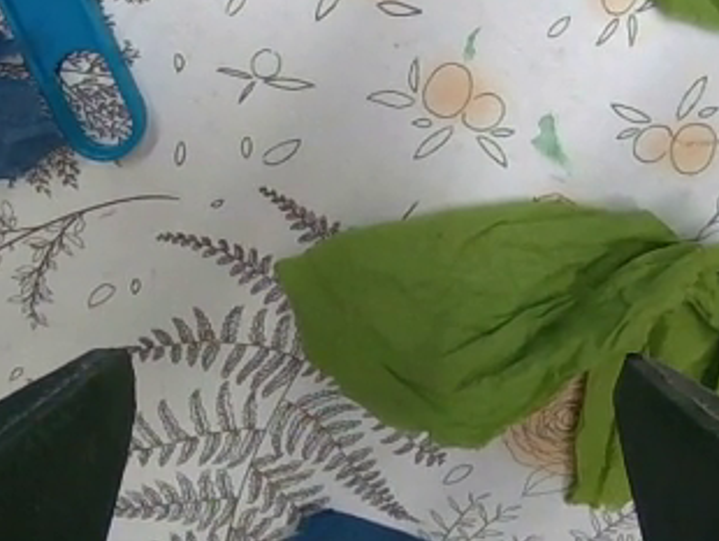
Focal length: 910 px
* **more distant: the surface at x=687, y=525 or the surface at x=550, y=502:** The surface at x=550, y=502.
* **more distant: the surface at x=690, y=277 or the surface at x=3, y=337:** The surface at x=3, y=337.
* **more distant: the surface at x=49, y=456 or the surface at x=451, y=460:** The surface at x=451, y=460.
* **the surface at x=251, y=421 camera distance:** 25 cm.
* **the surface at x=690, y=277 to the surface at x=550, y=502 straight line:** 9 cm.
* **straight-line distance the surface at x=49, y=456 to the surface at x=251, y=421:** 13 cm.
